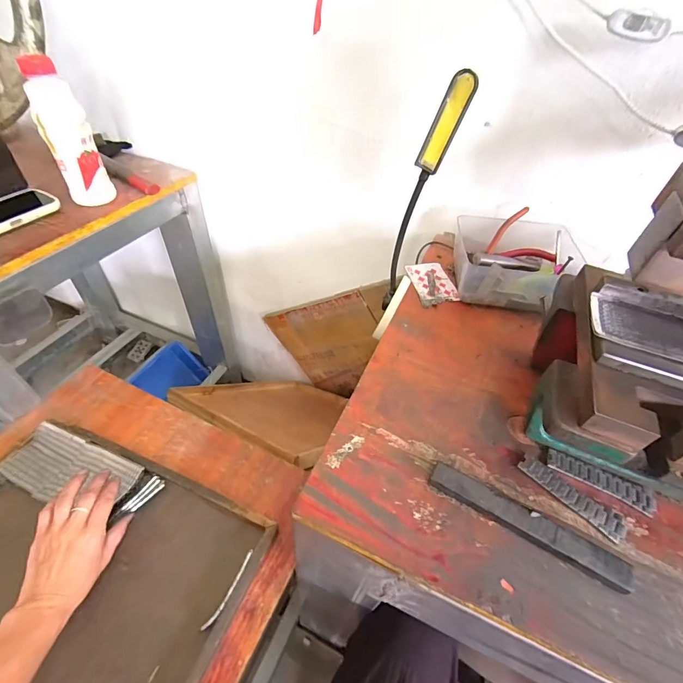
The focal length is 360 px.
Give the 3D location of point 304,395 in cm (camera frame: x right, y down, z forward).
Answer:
(-10.4, 15.0, 100.0)

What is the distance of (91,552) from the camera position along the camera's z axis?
385 millimetres

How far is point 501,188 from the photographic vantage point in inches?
21.22

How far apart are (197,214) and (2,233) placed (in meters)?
0.333

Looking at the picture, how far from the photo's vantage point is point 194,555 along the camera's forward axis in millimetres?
446

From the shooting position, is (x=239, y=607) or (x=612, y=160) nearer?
(x=239, y=607)

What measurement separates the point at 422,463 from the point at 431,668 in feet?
0.723

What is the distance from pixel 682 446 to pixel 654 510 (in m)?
0.098

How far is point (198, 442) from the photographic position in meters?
0.559

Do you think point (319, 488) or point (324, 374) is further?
point (324, 374)

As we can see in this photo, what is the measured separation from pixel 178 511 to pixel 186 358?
79.2cm

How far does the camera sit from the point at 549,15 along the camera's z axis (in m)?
0.386

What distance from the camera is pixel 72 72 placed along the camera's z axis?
73.7 centimetres

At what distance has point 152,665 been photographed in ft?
1.245

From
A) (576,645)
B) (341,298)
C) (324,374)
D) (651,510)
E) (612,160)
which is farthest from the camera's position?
(324,374)

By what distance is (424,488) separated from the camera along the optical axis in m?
0.305

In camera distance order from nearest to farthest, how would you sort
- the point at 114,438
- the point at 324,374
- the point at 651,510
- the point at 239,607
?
the point at 651,510 → the point at 239,607 → the point at 114,438 → the point at 324,374

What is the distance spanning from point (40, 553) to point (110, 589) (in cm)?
9.0

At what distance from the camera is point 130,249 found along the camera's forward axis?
1034 mm

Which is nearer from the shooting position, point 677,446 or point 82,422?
point 677,446

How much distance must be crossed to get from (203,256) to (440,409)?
69.8 cm

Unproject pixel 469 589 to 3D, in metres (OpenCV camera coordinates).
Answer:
(0.091, 0.176, 0.255)

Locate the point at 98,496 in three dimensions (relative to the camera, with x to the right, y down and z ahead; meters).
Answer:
(-0.282, 0.180, 0.416)
